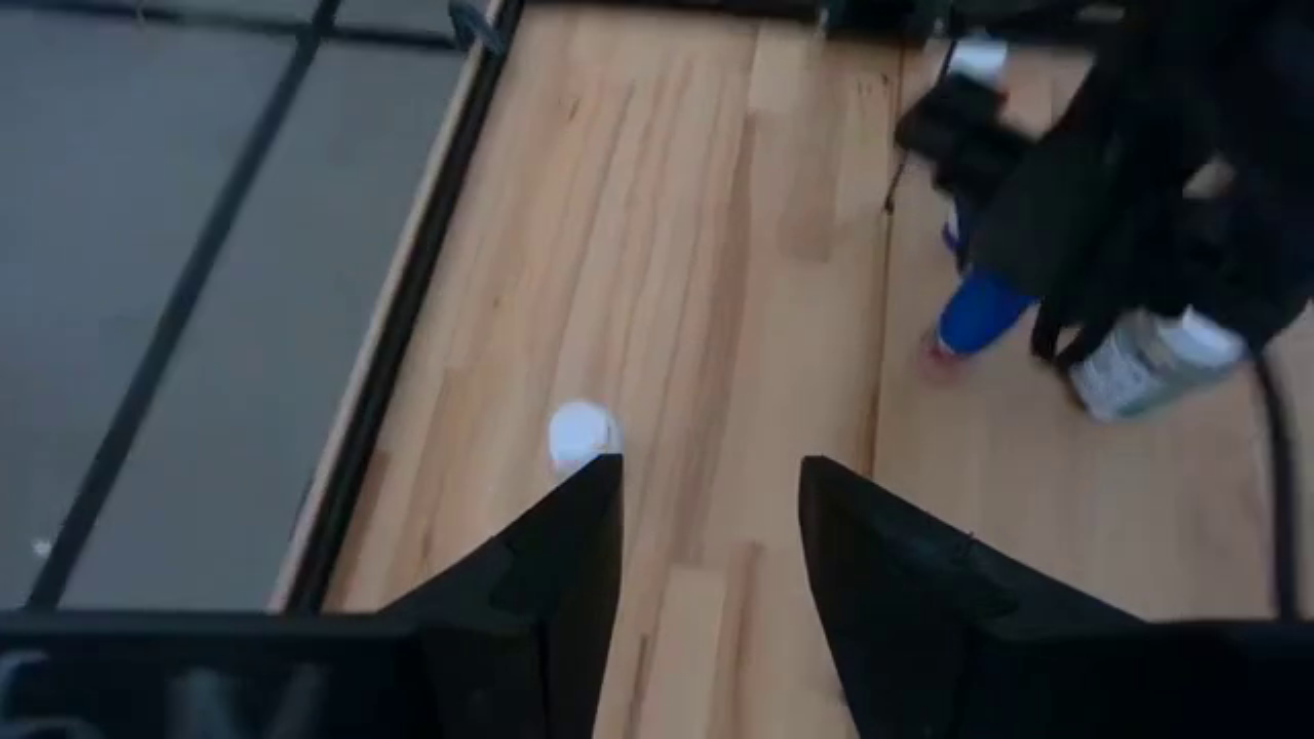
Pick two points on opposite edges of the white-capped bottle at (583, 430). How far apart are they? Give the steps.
Actual size: about 4.6 cm
Endpoints: (549, 447), (612, 418)
Size in the image = sqrt((612 - 549)^2 + (447 - 418)^2) = 69 px
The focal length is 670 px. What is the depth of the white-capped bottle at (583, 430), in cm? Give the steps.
Depth = focal length * actual size / size in the image = 670 * 4.6 / 69 = 44.7 cm
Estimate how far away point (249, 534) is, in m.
1.409
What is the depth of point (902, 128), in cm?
32.6
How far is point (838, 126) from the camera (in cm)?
62.3
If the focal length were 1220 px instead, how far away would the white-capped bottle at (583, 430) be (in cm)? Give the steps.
Depth = focal length * actual size / size in the image = 1220 * 4.6 / 69 = 81.3 cm
